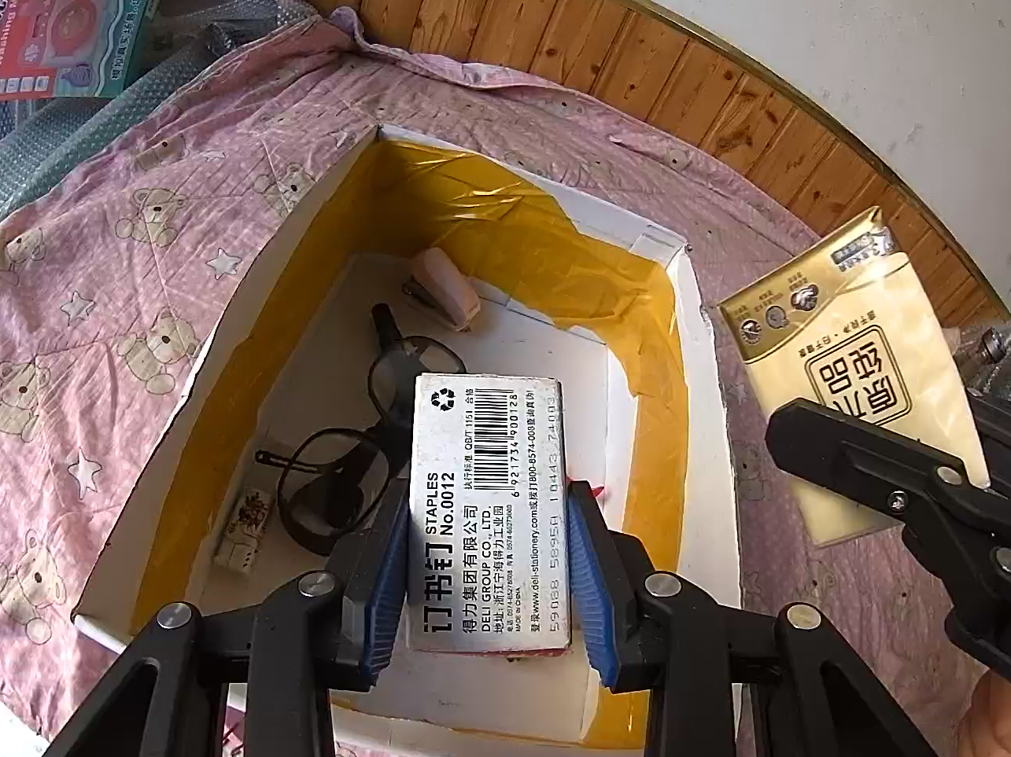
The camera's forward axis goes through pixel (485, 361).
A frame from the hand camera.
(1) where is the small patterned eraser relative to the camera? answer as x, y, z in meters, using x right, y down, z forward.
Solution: (-0.119, 0.077, 0.213)
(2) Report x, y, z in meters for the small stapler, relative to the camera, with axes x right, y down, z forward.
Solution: (-0.028, -0.047, 0.317)
